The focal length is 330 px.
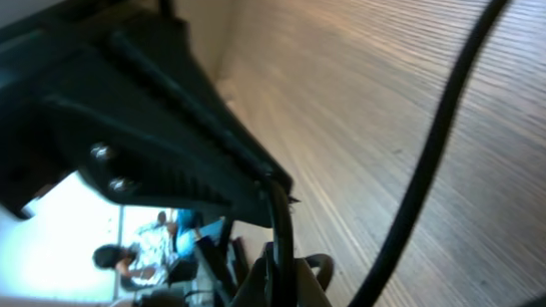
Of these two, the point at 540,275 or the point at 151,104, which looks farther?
the point at 540,275

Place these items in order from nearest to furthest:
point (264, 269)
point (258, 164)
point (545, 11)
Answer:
point (264, 269)
point (258, 164)
point (545, 11)

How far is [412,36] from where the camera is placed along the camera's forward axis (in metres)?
0.227

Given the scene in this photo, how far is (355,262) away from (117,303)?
0.273m

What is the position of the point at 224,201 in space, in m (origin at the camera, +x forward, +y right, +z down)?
(0.113, -0.017, 0.017)

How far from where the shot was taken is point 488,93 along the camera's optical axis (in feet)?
0.568

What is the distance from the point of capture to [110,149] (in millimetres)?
108

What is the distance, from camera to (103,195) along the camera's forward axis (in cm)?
13.1

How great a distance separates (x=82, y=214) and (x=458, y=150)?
290.0 cm

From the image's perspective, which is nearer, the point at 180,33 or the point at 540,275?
the point at 180,33

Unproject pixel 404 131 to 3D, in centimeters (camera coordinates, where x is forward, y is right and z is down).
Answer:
(22.7, 9.3, -1.5)

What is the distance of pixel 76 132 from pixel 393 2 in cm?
23.9

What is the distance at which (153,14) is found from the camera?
0.377ft

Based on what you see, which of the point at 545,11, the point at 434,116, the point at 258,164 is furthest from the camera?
the point at 434,116

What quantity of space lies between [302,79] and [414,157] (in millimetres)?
193

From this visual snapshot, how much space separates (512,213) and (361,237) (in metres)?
0.121

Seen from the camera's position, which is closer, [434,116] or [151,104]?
[151,104]

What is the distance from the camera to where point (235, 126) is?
0.354ft

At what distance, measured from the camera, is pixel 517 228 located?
6.08 inches

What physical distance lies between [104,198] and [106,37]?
0.205 ft

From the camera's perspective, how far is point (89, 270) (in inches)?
100.14

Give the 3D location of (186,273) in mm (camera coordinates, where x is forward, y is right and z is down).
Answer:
(2455, -645, 901)

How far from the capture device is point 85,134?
3.91 inches
